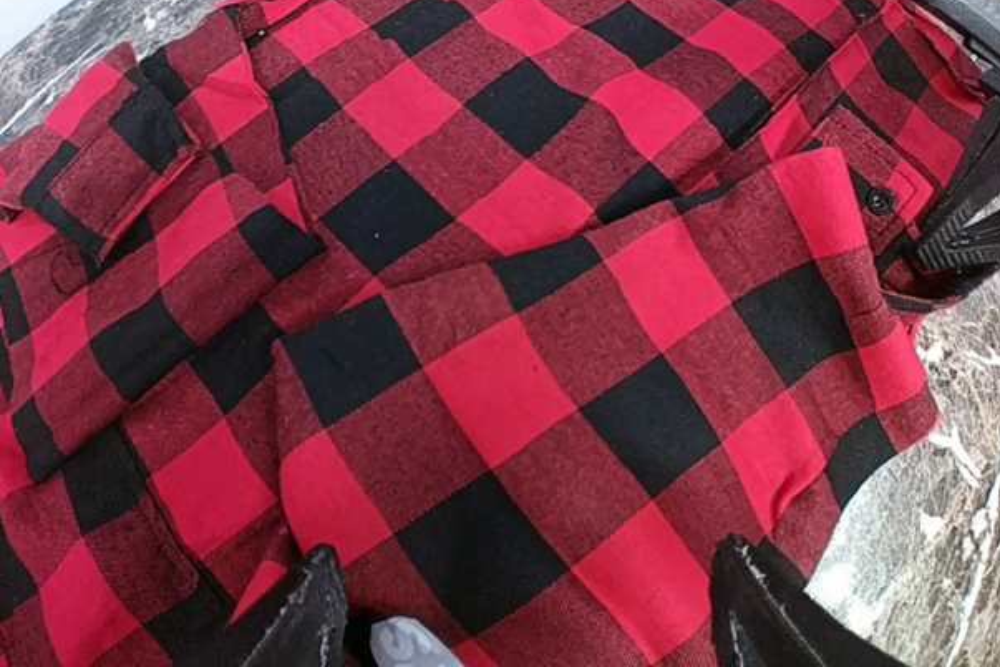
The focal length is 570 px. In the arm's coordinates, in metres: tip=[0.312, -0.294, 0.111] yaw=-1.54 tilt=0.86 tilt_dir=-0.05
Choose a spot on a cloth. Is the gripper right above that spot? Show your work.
Cloth: at (476, 267)
Going straight down, the gripper lands at: (510, 554)
Gap right in the picture ≈ -0.010 m
Gap up in the picture ≈ 0.090 m
Picture right, in the arm's axes = (cos(yaw), sin(yaw)) = (cos(-1.54), sin(-1.54)) = (0.031, -1.000)
Picture up, in the arm's axes = (-sin(yaw), cos(yaw)) = (1.000, 0.031)
Move = gap right * picture right + gap up * picture up = -0.010 * (0.031, -1.000) + 0.090 * (1.000, 0.031) = (0.090, 0.013) m
New position = tip + move = (0.312, -0.294) + (0.090, 0.013) = (0.402, -0.281) m
Distance to move = sqrt(0.090^2 + 0.013^2) = 0.091 m
Lined up (within 0.02 m)? 0.091 >= 0.02, so no
